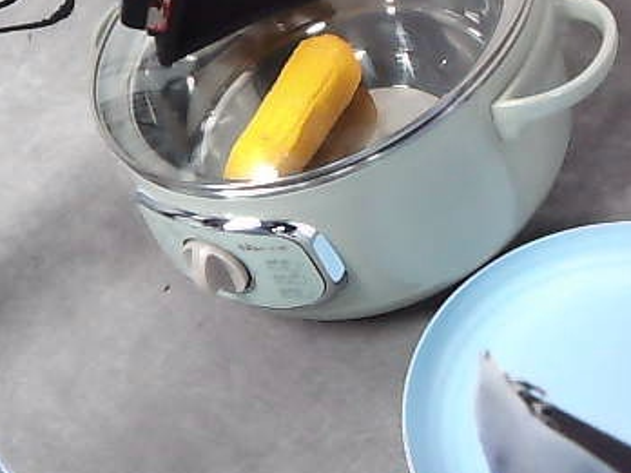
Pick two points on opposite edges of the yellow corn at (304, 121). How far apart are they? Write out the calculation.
Physical size: about 4.2 cm
Endpoints: (265, 96), (326, 135)
Apparent size = sqrt((326 - 265)^2 + (135 - 96)^2) = 72 px
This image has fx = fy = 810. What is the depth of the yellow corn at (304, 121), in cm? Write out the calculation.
Distance from the camera = focal length * physical size / apparent size = 810 * 4.2 / 72 = 47.2 cm
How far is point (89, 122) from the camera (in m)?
0.671
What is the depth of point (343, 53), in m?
0.475
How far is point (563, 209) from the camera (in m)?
0.451
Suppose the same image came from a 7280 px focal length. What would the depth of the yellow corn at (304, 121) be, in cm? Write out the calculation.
Distance from the camera = focal length * physical size / apparent size = 7280 * 4.2 / 72 = 424.7 cm
